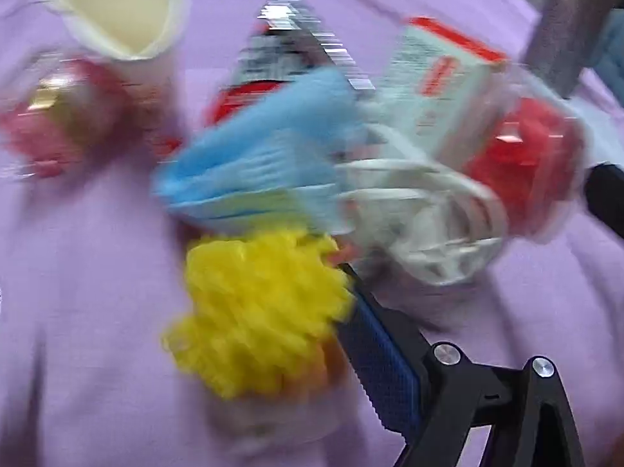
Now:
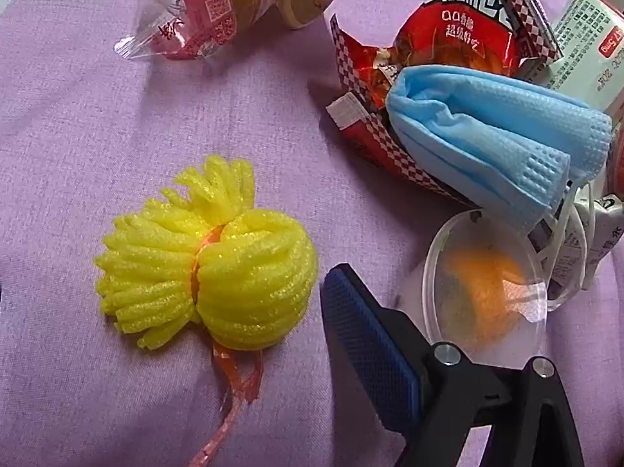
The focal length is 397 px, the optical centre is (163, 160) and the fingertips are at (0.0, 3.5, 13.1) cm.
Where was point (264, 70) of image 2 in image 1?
[115, 175]
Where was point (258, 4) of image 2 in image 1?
[95, 125]
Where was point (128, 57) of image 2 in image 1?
[11, 180]
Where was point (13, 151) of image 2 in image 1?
out of view
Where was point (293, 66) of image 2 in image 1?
[138, 167]
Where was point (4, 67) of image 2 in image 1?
out of view
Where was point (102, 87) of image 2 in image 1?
out of view
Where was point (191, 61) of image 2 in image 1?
[56, 178]
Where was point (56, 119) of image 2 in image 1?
out of view
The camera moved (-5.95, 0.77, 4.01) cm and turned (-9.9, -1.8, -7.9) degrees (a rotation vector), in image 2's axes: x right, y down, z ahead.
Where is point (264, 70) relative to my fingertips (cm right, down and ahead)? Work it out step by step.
Same point in image 1: (115, 175)
Lens distortion: small
Without the rotation = (115, 175) rotated by (9.9, 1.8, 7.9) degrees = (130, 100)
Parallax in x = 130 - 264 = -134 px
Pixels from centre = 130 - 163 = -33 px
Depth = (focal length * move right - pixels from centre * move ahead) / parallax = (397 * (-5.95) - (-33) * 4.01) / (-134) = (-2362.15 - (-132.33)) / (-134) = -2229.82 / (-134) = 16.6 cm
Right of the camera ~ 4.4 cm
Down from the camera ~ -3.9 cm
From the fingertips = (right, down, depth) - fingertips = (4.4, -3.9, 16.6) - (0.0, 3.5, 13.1) = (4.4, -7.4, 3.5) cm
Is that point where the fingertips would close? no
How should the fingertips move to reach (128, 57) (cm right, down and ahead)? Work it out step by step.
Same point in image 1: (11, 180)
Lens distortion: too large to triangulate
Depth by eye ~ 16.2 cm
Right of the camera = (x - centre x) * depth / focal length = (128 - 163) * 16.2 / 397 = -1.4 cm
Down from the camera = (y - centre y) * depth / focal length = (57 - 160) * 16.2 / 397 = -4.2 cm
From the fingertips = (right, down, depth) - fingertips = (-1.4, -4.2, 16.2) - (0.0, 3.5, 13.1) = (-1.4, -7.7, 3.1) cm
Is that point where the fingertips would close? no
